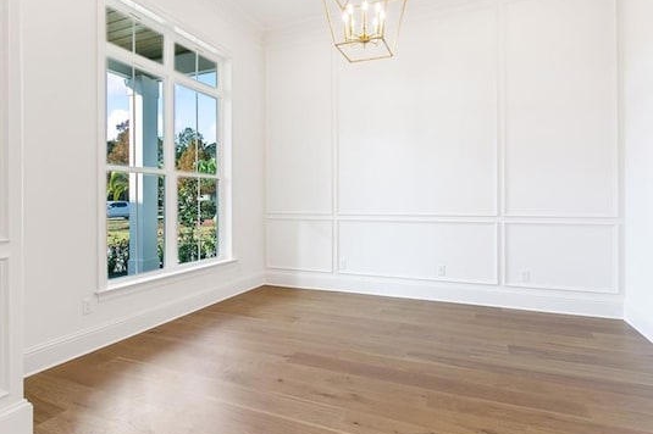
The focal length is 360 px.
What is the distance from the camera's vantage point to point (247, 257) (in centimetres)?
462

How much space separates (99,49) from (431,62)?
10.6 ft

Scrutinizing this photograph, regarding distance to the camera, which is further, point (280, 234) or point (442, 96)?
point (280, 234)

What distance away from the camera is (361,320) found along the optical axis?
3.43m

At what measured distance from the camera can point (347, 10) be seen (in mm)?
2603

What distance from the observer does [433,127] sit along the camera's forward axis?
13.0 ft

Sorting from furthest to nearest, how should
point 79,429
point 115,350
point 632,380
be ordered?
point 115,350, point 632,380, point 79,429

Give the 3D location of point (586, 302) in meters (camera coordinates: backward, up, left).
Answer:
(-3.42, -0.84, -2.56)

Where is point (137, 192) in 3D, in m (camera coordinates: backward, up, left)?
(-3.30, 0.23, 1.71)

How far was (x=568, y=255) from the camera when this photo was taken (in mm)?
3480

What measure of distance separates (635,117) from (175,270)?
4.48 metres

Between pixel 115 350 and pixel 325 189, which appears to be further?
pixel 325 189

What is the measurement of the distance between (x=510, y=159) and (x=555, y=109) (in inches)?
25.0

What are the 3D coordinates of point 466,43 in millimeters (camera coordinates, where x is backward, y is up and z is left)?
(-3794, 1925, -1557)

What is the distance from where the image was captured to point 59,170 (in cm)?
256

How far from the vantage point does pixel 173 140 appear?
3.58 metres

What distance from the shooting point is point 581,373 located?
2.28 m

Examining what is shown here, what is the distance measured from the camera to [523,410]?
1.89 meters

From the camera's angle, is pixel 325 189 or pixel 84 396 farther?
pixel 325 189

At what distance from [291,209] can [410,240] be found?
1639 mm

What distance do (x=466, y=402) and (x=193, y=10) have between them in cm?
418

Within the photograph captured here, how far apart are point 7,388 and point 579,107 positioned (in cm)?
456

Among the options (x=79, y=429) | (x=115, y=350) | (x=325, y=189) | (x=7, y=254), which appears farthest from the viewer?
(x=325, y=189)
